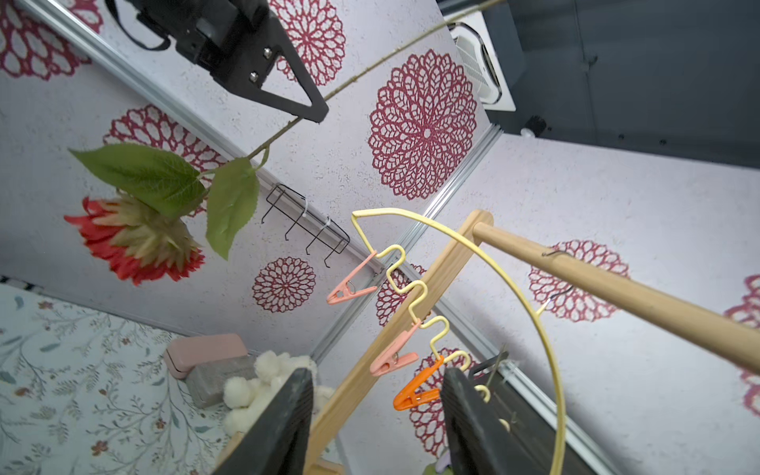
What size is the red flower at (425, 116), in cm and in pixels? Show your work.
Physical size ~ 36.6 cm
Endpoints: (381, 177), (462, 67)
Apparent size = sqrt((462 - 381)**2 + (177 - 67)**2) = 137 px
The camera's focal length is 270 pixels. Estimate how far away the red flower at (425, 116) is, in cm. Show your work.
Depth = focal length * physical size / apparent size = 270 * 36.6 / 137 = 72.1 cm
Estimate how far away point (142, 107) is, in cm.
47.7
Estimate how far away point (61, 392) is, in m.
0.366
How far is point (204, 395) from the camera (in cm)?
48.2
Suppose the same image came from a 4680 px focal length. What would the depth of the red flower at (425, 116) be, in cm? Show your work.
Depth = focal length * physical size / apparent size = 4680 * 36.6 / 137 = 1250.3 cm
